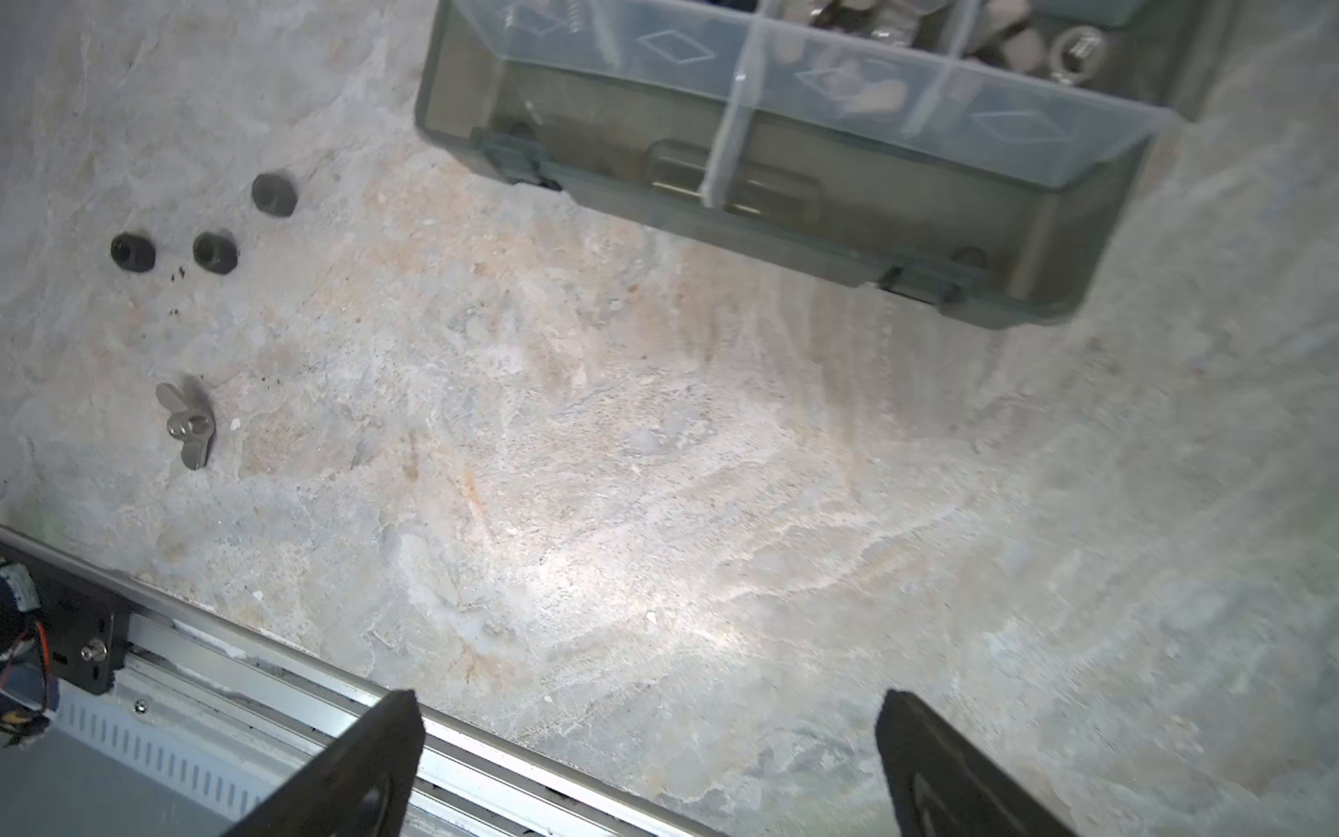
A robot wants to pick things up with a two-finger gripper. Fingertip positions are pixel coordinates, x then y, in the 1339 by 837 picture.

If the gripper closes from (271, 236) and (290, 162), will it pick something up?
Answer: Yes

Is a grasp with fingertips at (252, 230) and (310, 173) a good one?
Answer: Yes

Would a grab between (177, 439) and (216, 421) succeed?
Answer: Yes

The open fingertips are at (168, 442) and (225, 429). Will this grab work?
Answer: Yes

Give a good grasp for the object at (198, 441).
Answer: [[167, 442], [227, 425]]

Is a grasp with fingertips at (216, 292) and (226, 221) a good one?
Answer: Yes

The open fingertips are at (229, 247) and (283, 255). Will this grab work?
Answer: No

